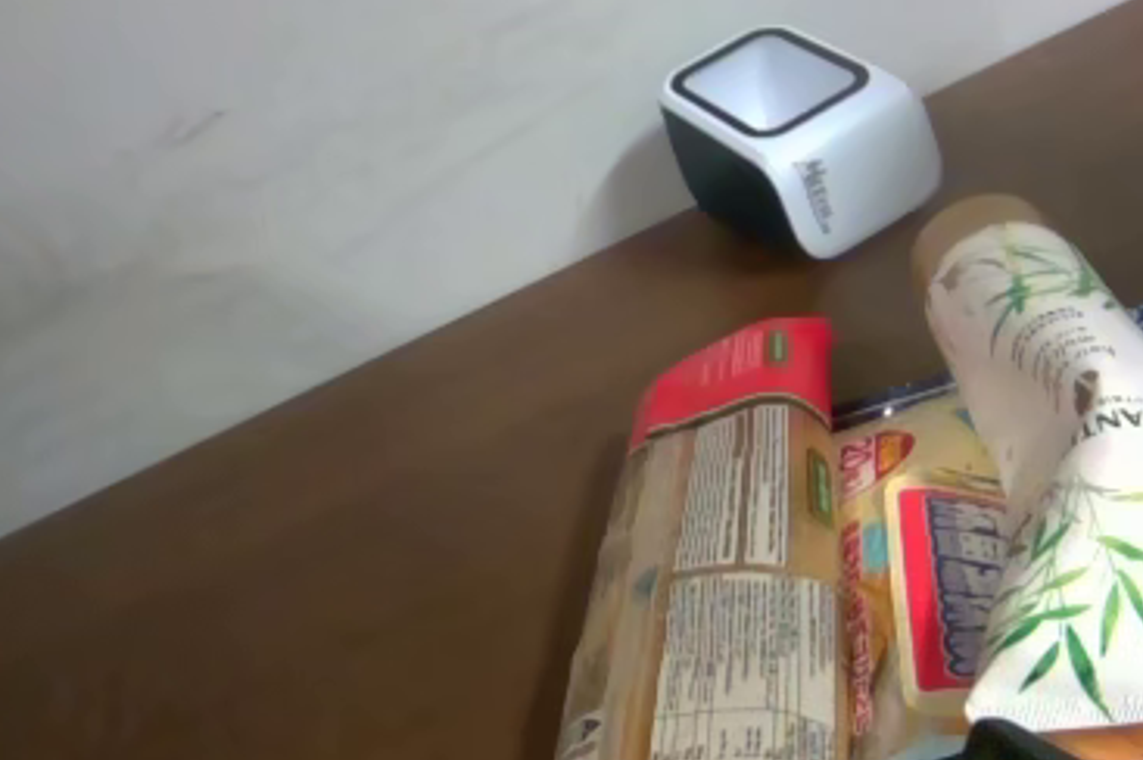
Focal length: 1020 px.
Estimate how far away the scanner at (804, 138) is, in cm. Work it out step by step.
Actual size ~ 12.0 cm
Edge pixels: (690, 195), (907, 87)
Size in the image = sqrt((907 - 690)**2 + (195 - 87)**2) = 242 px
Distance from the camera = focal length * actual size / size in the image = 1020 * 12.0 / 242 = 50.6 cm
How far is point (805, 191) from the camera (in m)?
0.477
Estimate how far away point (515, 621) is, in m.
0.372
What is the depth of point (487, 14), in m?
0.542
